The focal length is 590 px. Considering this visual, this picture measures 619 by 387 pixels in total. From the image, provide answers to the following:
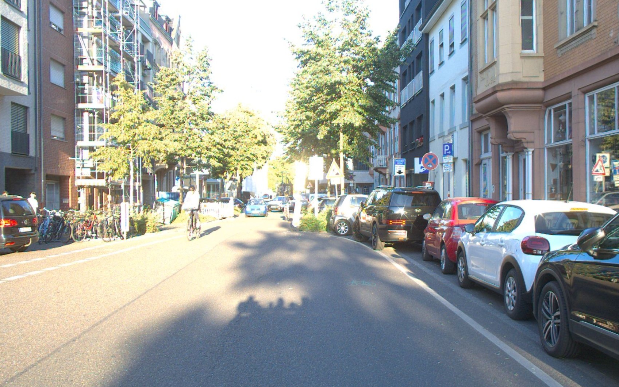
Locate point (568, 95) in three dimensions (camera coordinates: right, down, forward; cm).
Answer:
(696, -250, 1571)

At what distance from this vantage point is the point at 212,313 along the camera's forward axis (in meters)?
7.84

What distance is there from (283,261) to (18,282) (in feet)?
18.2

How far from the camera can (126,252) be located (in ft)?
56.6

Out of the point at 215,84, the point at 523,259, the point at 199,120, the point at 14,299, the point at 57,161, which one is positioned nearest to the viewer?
the point at 523,259

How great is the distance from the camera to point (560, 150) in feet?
57.0

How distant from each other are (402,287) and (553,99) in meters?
9.30

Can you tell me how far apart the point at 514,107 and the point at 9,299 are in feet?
45.7

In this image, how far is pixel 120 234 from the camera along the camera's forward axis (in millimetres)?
21893

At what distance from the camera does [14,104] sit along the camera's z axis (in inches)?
1060

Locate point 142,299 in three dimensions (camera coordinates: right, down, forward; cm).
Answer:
(-249, 151, 882)

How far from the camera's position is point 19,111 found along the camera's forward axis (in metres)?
27.7

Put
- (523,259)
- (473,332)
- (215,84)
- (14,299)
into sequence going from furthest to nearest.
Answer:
(215,84) > (14,299) > (523,259) > (473,332)

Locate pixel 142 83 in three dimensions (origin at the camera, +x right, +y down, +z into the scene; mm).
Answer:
(-12764, -8054, 45454)

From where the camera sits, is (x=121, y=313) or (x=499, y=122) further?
(x=499, y=122)

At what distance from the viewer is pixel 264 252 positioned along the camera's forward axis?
51.4 ft

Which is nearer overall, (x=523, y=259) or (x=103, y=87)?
(x=523, y=259)

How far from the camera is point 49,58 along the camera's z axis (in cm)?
3059

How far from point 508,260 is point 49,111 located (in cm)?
2822

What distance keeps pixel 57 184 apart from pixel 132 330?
94.5ft

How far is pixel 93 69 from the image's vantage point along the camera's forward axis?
33012 mm

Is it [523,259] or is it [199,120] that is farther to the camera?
[199,120]

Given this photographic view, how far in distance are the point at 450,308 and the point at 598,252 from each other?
346 cm
